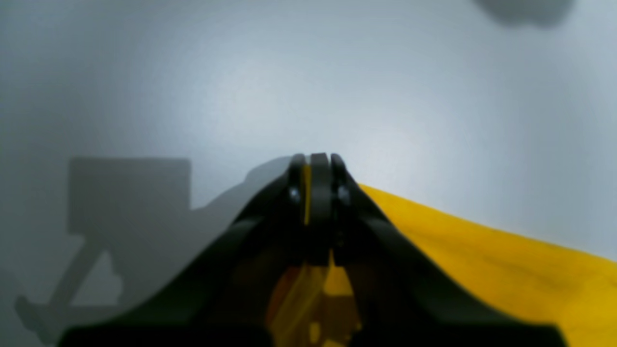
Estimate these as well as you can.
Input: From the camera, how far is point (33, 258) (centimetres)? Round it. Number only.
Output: 11
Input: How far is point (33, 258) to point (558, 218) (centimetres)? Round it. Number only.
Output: 24
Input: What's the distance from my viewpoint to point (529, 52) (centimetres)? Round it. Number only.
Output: 12
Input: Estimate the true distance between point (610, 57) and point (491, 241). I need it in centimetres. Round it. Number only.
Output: 11
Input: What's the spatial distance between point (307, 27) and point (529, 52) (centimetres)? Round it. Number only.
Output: 11
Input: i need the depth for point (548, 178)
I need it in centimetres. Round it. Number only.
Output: 12
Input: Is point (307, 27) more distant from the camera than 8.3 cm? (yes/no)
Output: Yes.
